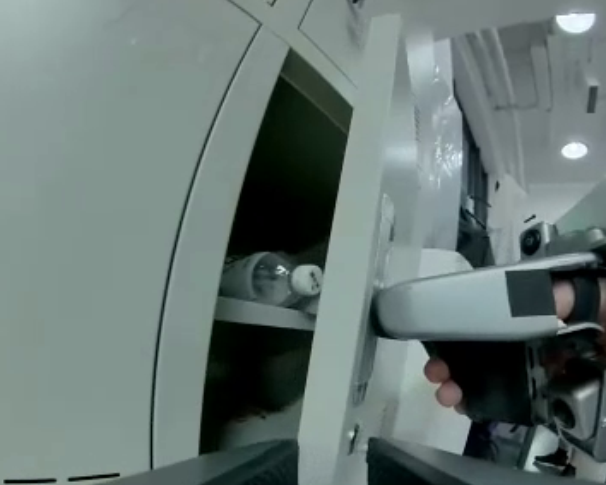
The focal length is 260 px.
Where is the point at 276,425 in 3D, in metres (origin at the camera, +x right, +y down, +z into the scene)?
(-0.059, 0.330, 0.397)

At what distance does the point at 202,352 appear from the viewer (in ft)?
0.480

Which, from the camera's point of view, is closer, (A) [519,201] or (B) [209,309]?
(B) [209,309]

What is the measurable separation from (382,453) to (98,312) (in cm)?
14.8

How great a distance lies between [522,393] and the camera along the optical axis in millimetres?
97

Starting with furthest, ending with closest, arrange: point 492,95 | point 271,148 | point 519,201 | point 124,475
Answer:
point 492,95
point 519,201
point 271,148
point 124,475

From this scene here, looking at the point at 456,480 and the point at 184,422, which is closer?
the point at 456,480

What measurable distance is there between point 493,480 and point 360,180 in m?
0.125

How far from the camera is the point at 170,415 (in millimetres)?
125

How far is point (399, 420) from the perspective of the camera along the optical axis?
12.06 inches

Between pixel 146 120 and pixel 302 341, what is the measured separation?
44.3cm

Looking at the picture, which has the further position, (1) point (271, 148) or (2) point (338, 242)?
(1) point (271, 148)

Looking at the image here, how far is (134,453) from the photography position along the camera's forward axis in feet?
0.346

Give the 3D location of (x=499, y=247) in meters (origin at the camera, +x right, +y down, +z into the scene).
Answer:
(0.873, -0.022, 0.992)

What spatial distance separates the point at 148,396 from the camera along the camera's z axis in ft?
0.393

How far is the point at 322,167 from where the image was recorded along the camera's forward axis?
0.389 m

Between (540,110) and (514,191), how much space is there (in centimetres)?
486.4

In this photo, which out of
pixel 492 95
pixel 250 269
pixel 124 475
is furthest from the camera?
pixel 492 95

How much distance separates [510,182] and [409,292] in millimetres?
1419

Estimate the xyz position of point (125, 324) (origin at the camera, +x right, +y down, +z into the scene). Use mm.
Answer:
(-95, 38, 121)

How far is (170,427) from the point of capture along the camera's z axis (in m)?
0.123

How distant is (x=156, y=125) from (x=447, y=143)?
2.648 ft

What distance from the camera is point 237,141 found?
0.177 metres
